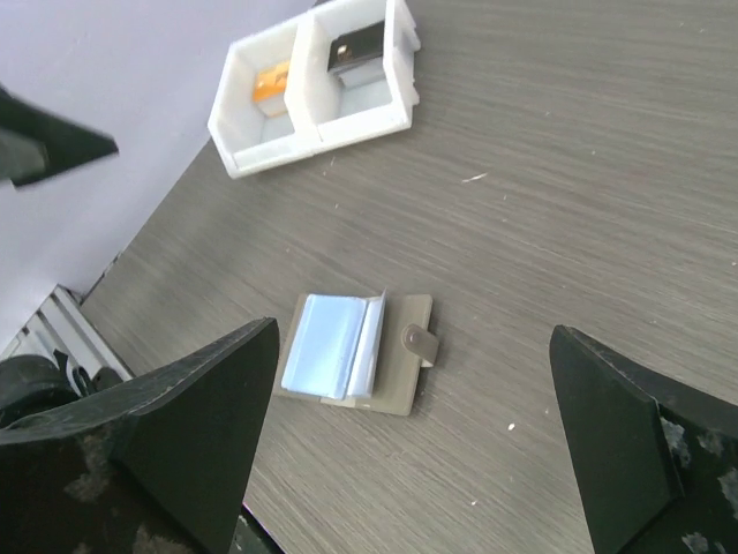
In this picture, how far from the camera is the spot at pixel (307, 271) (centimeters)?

54.2 centimeters

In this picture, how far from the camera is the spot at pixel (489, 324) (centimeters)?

41.5 centimeters

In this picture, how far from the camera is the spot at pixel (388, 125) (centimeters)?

52.8 centimeters

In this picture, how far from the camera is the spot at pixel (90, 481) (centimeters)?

7.1 centimeters

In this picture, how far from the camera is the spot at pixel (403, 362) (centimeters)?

41.8 centimeters

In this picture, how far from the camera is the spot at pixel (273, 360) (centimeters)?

15.3 centimeters

